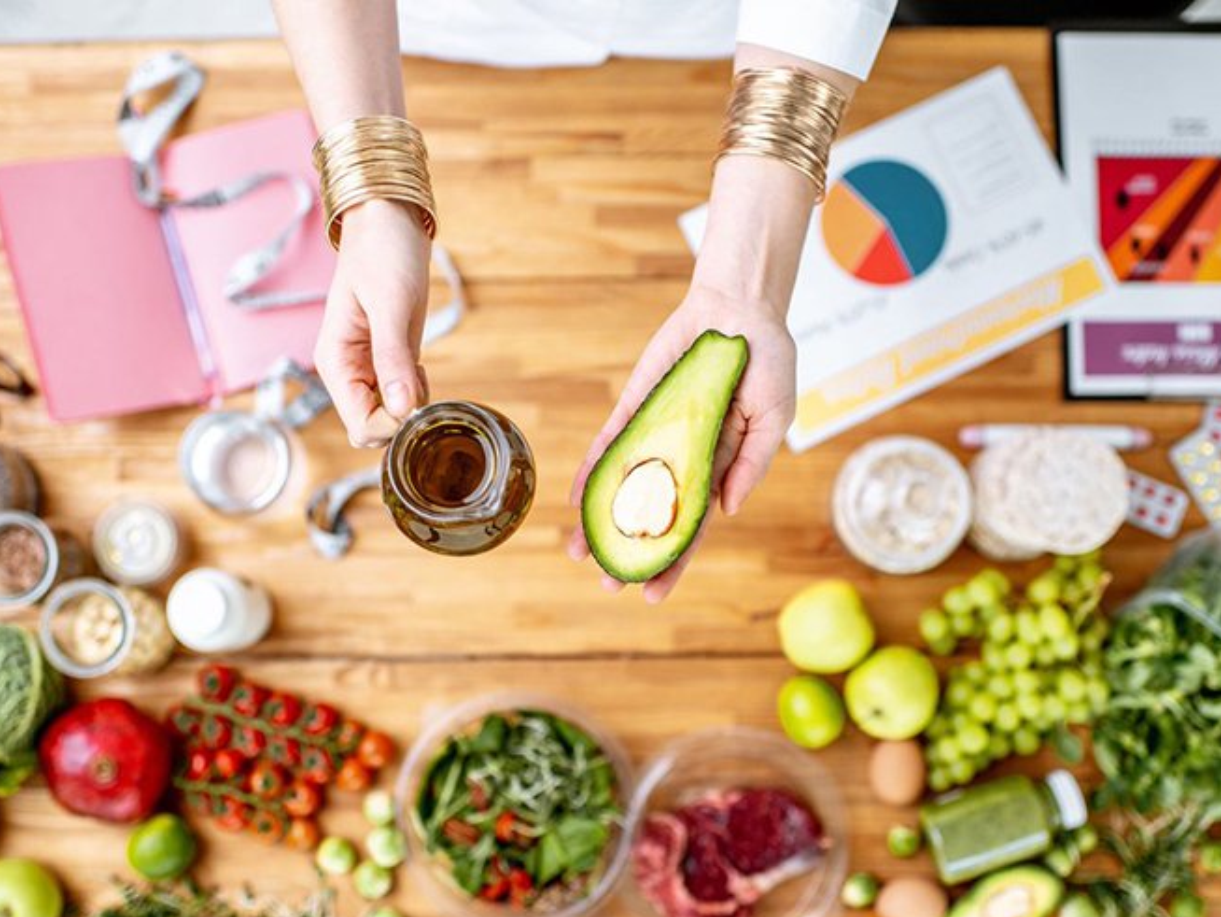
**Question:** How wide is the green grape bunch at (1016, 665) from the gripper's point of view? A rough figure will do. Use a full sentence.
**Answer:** For the green grape bunch at (1016, 665), the width is 0.14 m.

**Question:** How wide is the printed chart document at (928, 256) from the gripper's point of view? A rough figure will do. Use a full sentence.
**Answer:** For the printed chart document at (928, 256), the width is 0.20 m.

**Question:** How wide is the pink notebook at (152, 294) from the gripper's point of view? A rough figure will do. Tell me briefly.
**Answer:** For the pink notebook at (152, 294), the width is 0.23 m.

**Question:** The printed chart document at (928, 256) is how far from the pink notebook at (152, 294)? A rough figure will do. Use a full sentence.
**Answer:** The pink notebook at (152, 294) and the printed chart document at (928, 256) sit about 0.59 m from each other.

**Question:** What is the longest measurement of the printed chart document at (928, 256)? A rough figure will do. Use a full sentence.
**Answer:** Lengthwise, the printed chart document at (928, 256) comes in at around 0.31 m.

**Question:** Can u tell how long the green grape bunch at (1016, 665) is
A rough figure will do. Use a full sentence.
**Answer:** Taking its longest dimension, the green grape bunch at (1016, 665) measures about 0.20 m.

